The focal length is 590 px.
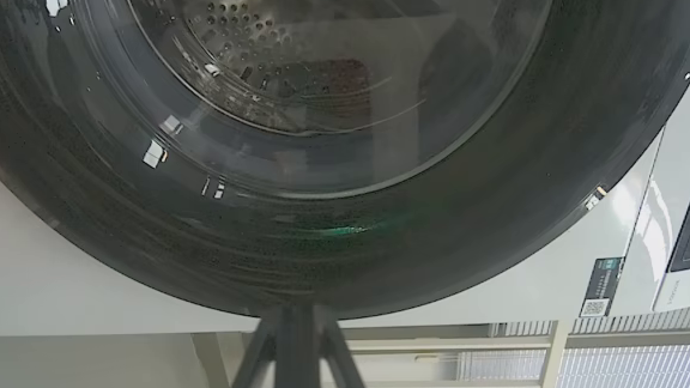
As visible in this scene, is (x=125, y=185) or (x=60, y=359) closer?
(x=125, y=185)

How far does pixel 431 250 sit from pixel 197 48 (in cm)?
21.7

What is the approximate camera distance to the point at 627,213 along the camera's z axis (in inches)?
17.67

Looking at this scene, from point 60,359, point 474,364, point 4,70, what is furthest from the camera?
point 474,364

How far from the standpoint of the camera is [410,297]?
1.399 feet

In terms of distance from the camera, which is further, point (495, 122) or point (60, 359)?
point (60, 359)

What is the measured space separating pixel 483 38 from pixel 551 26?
0.04 metres

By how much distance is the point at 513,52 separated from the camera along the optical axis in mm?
372

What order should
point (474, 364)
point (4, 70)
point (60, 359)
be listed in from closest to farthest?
point (4, 70), point (60, 359), point (474, 364)

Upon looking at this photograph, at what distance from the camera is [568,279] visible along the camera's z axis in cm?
47.9

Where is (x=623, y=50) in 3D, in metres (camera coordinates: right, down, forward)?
(0.157, -0.080, 0.346)

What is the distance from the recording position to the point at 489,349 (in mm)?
1655

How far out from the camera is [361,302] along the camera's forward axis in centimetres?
42.9

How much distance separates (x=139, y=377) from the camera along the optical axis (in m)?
1.14

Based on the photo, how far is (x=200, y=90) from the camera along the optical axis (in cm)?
41.5

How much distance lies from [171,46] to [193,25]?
0.02 metres

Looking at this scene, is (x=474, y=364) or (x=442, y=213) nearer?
(x=442, y=213)

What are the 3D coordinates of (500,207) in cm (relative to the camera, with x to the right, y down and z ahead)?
(10.4, 1.0, 40.0)

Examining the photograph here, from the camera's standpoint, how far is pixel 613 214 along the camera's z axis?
1.469ft

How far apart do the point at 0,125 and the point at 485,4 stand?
0.31m

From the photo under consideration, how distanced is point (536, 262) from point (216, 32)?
0.30 meters

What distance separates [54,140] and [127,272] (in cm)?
10.7

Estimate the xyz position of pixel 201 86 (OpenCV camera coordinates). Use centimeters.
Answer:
(-10.2, -7.6, 41.5)
